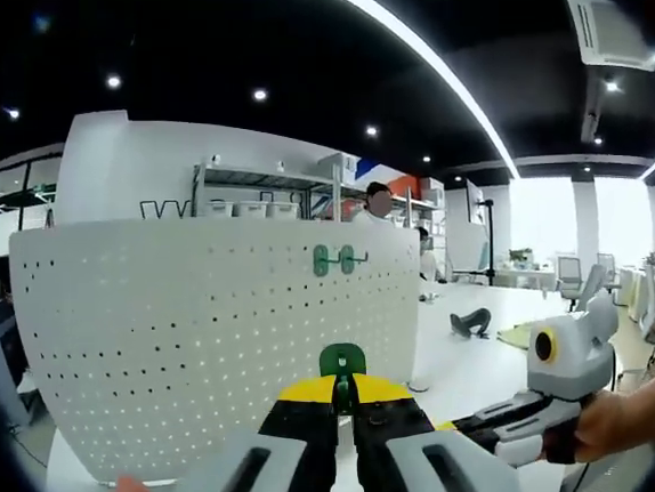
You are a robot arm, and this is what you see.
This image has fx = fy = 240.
The distance between the lens and the surface at [510, 385] is 382 mm.
As the crow flies, the surface at [255, 248] to the surface at [250, 309] is 75 mm.
The surface at [250, 309] has a depth from the camera of 277 mm.
